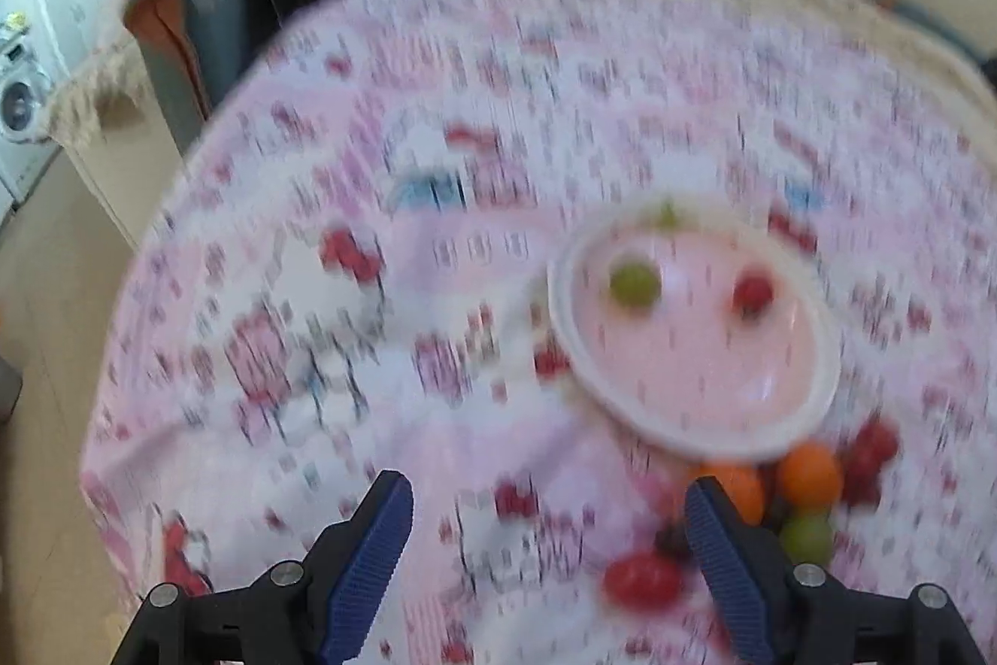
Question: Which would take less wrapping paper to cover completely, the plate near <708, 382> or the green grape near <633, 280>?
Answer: the green grape

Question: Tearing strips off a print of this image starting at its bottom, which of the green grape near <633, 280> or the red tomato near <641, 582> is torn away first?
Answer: the red tomato

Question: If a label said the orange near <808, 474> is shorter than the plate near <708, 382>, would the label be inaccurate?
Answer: no

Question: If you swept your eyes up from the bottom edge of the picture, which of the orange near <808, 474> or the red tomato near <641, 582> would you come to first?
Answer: the red tomato

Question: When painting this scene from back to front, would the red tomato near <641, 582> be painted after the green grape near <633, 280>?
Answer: yes

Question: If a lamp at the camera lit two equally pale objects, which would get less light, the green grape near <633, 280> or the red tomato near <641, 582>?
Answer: the green grape

